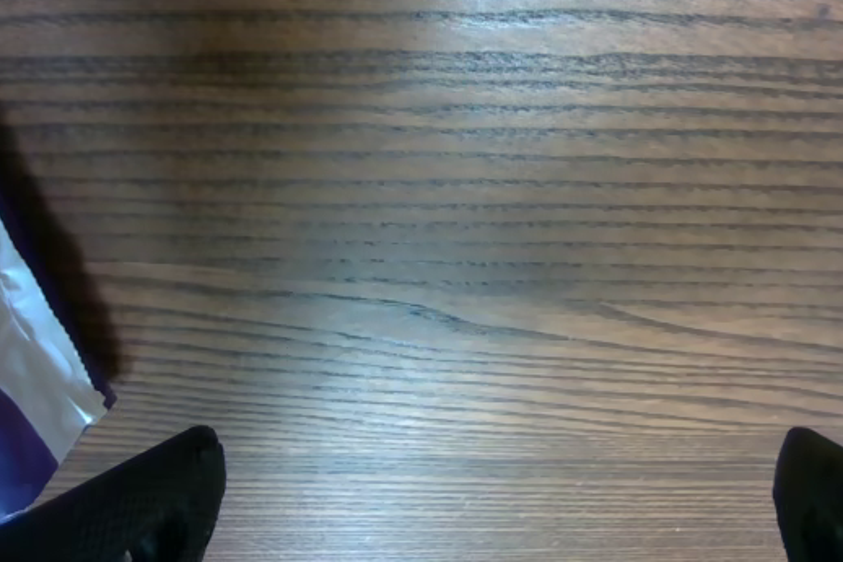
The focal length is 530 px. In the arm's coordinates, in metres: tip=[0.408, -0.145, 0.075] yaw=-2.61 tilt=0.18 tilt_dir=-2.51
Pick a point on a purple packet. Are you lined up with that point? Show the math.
Purple packet: pixel (38, 401)
Where the gripper would land: (442, 268)
Gap right in the picture ≈ -0.103 m
Gap up in the picture ≈ -0.013 m
Picture right, in the arm's axes = (cos(yaw), sin(yaw)) = (cos(-2.61), sin(-2.61)) = (-0.862, -0.507)
Picture up, in the arm's axes = (-sin(yaw), cos(yaw)) = (0.507, -0.862)
Move = gap right · picture right + gap up · picture up = -0.103 · (-0.862, -0.507) + (-0.013) · (0.507, -0.862) = (0.082, 0.063) m
Target = tip + move = (0.408, -0.145) + (0.082, 0.063) = (0.490, -0.082) m
Length of the move = √(0.082² + 0.063²) = 0.103 m
Lined up (within 0.02 m)? 0.103 ≥ 0.02, so no
